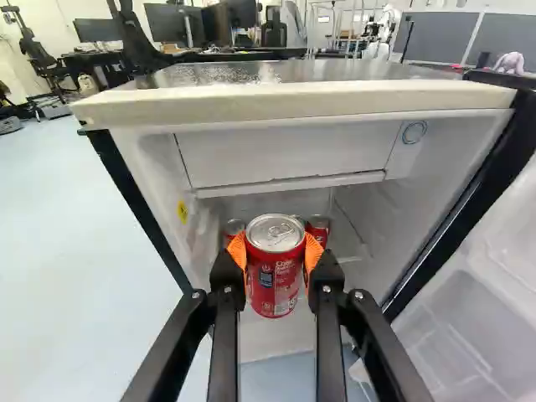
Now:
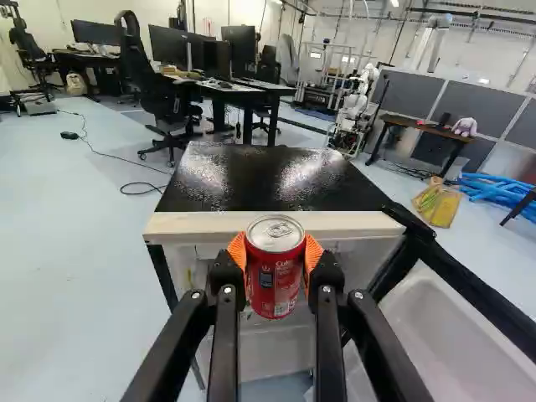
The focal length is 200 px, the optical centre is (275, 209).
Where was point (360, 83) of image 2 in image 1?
[380, 27]
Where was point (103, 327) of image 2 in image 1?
[124, 305]
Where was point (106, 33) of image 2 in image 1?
[107, 28]
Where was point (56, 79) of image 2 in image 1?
[69, 84]
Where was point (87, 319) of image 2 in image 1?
[109, 299]
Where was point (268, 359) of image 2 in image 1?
[302, 332]
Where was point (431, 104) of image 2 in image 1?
[466, 43]
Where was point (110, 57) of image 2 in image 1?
[114, 52]
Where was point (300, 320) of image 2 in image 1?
hidden
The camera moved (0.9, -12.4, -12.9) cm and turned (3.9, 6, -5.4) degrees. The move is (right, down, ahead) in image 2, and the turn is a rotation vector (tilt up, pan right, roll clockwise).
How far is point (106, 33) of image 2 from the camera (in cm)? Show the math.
In image 1: (107, 28)
Lens distortion: too large to triangulate
Depth by eye ≈ 321.3 cm
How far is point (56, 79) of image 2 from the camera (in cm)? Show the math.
In image 1: (69, 84)
Lens distortion: too large to triangulate
Depth by eye ≈ 407.2 cm
